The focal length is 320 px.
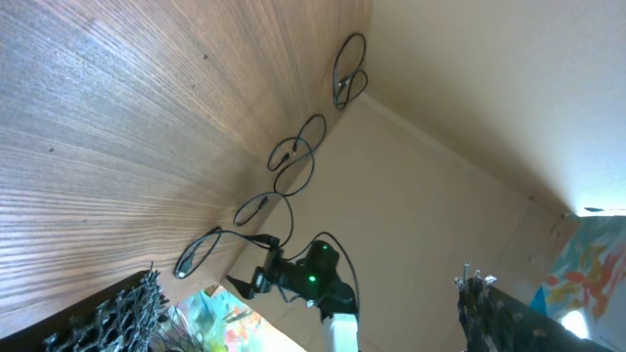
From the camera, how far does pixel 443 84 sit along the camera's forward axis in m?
0.725

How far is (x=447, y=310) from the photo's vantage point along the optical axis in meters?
0.947

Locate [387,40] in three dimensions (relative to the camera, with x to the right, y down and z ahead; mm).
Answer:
(166, -305, 706)

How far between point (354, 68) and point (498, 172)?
54.4 centimetres

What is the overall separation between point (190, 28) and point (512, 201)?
3.366 ft

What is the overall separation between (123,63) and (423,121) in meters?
0.855

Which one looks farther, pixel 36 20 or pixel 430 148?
pixel 430 148

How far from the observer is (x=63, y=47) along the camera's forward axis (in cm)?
20.5

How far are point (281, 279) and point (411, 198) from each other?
525 mm

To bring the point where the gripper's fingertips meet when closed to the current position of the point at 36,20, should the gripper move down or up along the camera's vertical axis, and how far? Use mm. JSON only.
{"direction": "up", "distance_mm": 126}

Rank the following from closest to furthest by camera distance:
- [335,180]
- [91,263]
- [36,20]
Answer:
[36,20] < [91,263] < [335,180]

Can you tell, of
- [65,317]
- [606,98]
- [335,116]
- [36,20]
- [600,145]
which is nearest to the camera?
[65,317]

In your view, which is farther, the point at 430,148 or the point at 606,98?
the point at 430,148

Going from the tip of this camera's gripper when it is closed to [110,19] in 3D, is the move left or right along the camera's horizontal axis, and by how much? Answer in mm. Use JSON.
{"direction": "left", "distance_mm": 141}

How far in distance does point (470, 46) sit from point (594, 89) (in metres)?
0.203

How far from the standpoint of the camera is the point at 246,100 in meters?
0.455

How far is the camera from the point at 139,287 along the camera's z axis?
84 mm

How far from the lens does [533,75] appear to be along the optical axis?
1.800ft

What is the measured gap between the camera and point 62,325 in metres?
0.060

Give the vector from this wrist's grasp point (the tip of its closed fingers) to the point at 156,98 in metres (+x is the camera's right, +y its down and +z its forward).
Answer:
(-0.149, -0.109, 0.207)

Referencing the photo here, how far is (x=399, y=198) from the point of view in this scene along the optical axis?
996 mm

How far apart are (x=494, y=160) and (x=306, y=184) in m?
0.563

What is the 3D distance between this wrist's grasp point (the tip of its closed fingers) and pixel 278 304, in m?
0.998

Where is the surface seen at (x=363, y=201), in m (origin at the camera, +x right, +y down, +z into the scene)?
(0.157, 0.079, 1.004)

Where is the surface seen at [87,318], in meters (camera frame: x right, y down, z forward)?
(-0.047, 0.029, 0.065)

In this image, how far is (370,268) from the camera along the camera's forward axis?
979 millimetres

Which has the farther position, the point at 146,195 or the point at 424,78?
the point at 424,78
